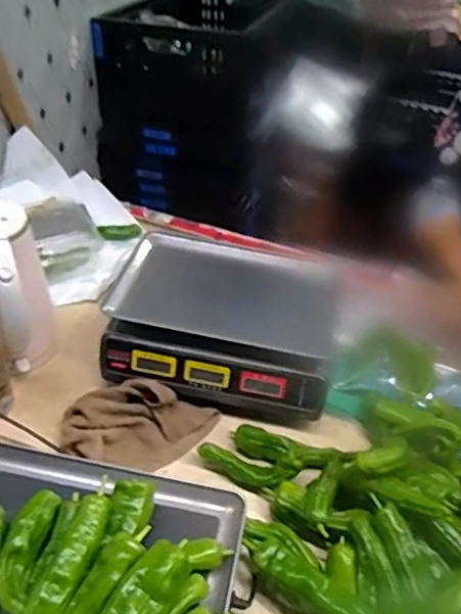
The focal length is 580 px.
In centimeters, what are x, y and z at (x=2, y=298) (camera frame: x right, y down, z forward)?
(-29.4, -0.9, 76.1)

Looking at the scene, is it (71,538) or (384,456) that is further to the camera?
(384,456)

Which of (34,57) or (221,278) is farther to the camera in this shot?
(34,57)

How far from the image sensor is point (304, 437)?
845 millimetres

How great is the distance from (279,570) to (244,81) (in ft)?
4.282

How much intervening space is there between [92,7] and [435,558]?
1393mm

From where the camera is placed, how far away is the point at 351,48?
90.10 inches

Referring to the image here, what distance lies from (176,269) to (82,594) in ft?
2.019

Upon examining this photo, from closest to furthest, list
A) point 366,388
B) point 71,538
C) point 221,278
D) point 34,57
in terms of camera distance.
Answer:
point 71,538 < point 366,388 < point 221,278 < point 34,57

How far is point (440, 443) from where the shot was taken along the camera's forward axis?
730 mm

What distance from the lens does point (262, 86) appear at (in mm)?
1621

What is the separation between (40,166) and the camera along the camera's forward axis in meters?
1.304

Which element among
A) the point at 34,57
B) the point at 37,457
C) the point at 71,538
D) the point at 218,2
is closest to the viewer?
the point at 71,538

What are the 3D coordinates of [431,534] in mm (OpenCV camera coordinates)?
(233, 263, 648)

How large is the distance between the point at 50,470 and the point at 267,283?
526 millimetres

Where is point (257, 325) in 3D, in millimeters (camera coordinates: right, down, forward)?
(47, 35, 1035)

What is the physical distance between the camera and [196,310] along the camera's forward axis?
3.400ft

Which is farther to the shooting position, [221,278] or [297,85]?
[297,85]

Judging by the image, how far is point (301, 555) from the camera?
63.9 centimetres

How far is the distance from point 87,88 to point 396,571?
134.5 cm

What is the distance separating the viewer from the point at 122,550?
1.661ft

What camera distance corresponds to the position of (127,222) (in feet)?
4.119

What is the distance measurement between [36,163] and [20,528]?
94.4 centimetres
